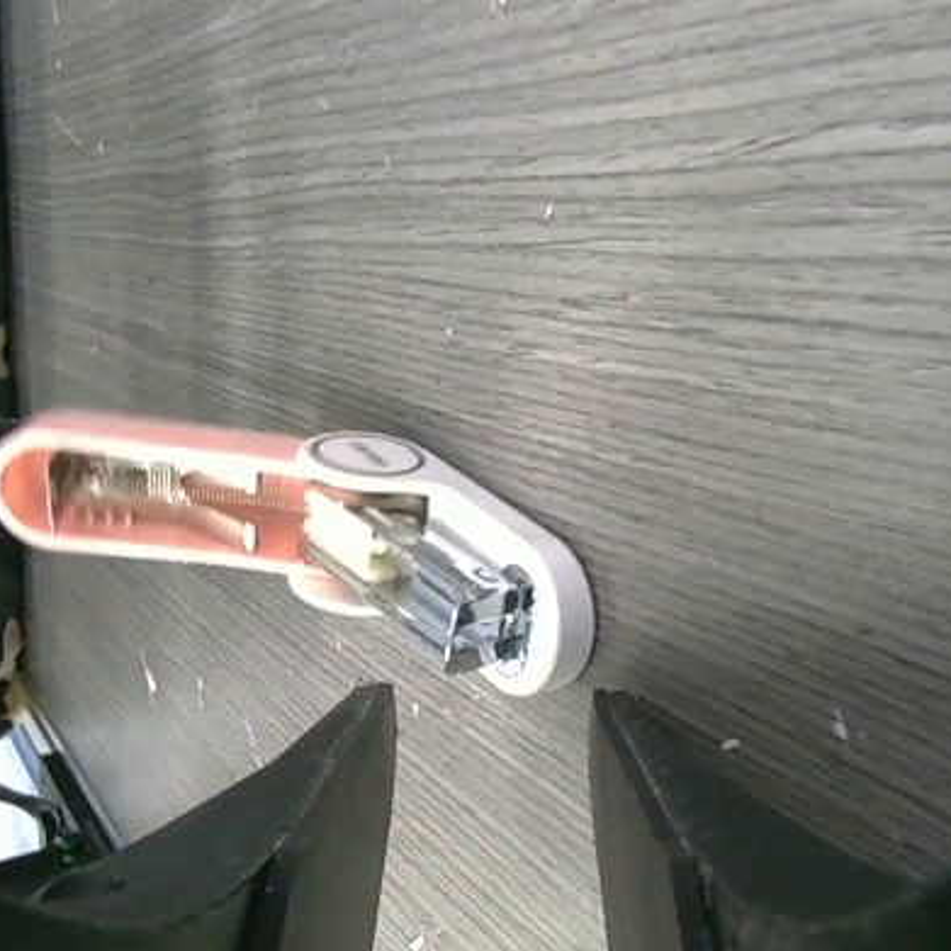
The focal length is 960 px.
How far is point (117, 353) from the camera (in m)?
0.337
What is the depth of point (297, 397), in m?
0.226
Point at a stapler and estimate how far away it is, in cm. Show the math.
Location: (368, 524)
Edges: (16, 431), (592, 609)
Size in pixels = √((592 - 16)² + (609 - 431)²) = 603 px
True size ≈ 10.5 cm
Distance from the camera = focal length · true size / size in pixels = 960 · 10.5 / 603 = 16.7 cm
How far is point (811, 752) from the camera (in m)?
0.123
